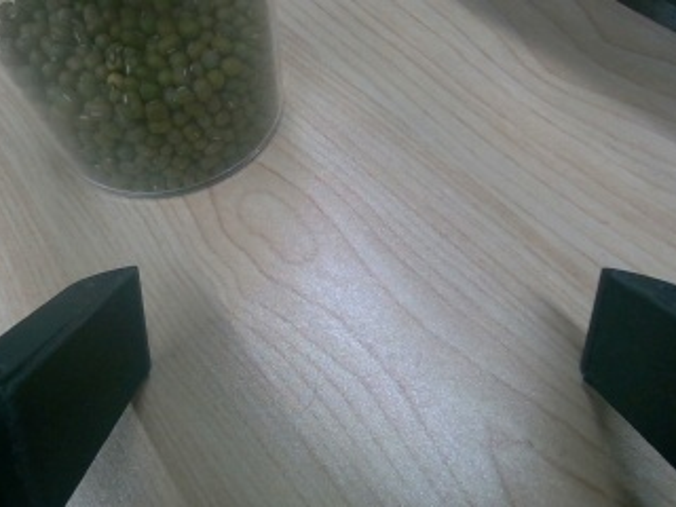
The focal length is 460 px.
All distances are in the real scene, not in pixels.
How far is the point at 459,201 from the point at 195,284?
5.5 centimetres

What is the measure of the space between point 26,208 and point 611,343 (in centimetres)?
11.0

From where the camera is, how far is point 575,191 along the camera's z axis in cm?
9.6

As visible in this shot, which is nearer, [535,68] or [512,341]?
[512,341]

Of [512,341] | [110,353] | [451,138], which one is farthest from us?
[451,138]

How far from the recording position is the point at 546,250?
0.294 feet

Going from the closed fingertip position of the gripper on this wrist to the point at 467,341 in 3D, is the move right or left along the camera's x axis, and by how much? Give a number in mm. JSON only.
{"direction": "right", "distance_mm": 18}

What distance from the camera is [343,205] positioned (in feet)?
0.306

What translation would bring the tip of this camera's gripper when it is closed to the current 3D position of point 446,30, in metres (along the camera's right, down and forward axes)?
(0.023, -0.064, 0.006)

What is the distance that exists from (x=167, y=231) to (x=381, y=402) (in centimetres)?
5.2

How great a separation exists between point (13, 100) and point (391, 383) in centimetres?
10.8

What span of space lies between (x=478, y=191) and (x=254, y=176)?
0.047 metres

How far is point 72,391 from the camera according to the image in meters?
0.054

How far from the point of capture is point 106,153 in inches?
3.25

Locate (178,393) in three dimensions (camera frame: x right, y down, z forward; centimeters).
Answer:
(-2.7, 2.4, 7.6)

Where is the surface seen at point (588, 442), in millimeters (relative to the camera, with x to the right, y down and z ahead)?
(40, 30, 74)

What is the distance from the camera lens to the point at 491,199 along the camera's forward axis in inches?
3.73

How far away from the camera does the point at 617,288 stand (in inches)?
2.62

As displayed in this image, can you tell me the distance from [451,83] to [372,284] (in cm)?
5.6

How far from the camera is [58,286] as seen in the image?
0.084 m

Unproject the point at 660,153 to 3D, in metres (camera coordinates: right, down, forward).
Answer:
(0.070, -0.022, 0.101)

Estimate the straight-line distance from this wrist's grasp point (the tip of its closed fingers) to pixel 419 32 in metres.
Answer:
0.065

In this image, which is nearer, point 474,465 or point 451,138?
point 474,465

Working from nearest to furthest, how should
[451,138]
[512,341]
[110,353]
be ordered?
[110,353] → [512,341] → [451,138]

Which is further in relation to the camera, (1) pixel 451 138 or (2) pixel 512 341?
(1) pixel 451 138

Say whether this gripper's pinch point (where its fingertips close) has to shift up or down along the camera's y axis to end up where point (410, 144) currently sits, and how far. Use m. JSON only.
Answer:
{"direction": "up", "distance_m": 0.030}

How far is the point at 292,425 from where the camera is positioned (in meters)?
0.074
